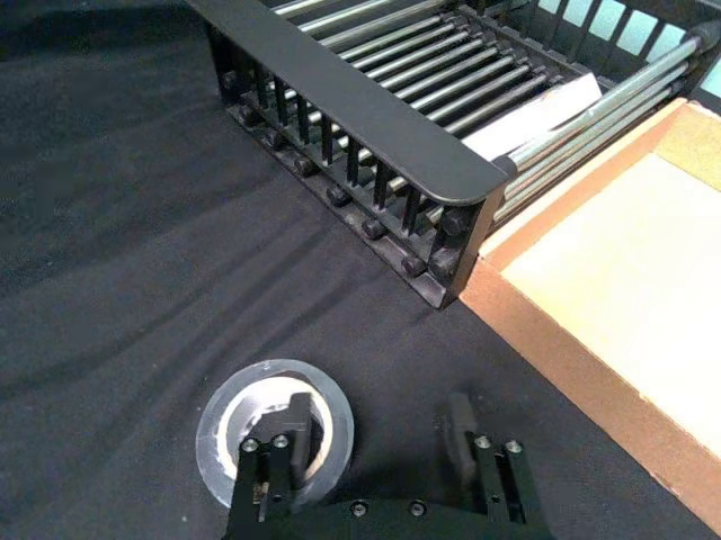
Which one is farther, camera-wise: the surface at <68, 518> or the surface at <664, 159>?
Answer:
the surface at <664, 159>
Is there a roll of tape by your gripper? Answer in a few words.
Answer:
Yes, there is.
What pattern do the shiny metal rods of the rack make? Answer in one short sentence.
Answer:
The rods make a pattern of parallel stripes.
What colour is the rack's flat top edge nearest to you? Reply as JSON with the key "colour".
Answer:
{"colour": "black"}
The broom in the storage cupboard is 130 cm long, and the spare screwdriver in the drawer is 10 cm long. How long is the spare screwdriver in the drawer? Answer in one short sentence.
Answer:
The spare screwdriver is 10 cm long.
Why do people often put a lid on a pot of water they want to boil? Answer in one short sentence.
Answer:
A lid keeps the heat in, so the water boils sooner.
The surface at <606, 213> vs the silver tape seen at <272, 377>: is the first one farther from the camera?
Answer:
yes
Please verify whether the lens is less than 26 inches from the surface at <616, 63>.
Answer:
yes
